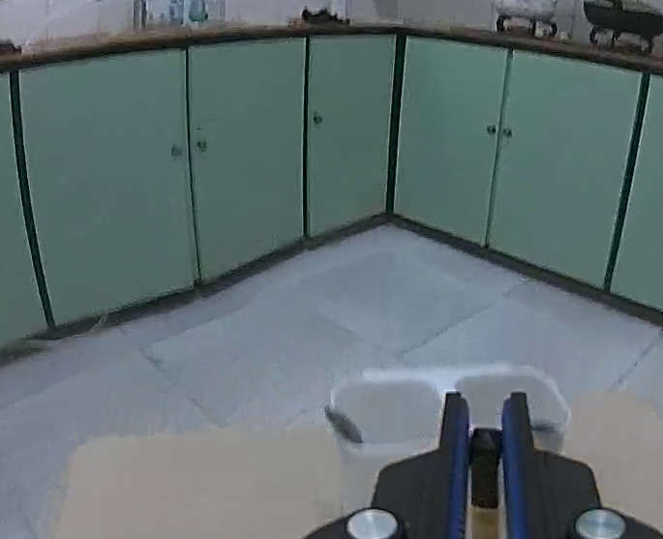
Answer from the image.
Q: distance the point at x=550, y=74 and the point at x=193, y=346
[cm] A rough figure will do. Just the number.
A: 130
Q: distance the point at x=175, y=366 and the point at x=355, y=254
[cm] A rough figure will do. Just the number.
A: 84
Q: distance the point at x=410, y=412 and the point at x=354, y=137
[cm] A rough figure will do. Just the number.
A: 181
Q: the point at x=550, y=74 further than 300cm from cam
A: nope
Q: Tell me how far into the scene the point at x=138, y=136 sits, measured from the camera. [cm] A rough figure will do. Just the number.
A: 152
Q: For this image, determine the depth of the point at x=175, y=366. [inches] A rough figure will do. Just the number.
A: 59
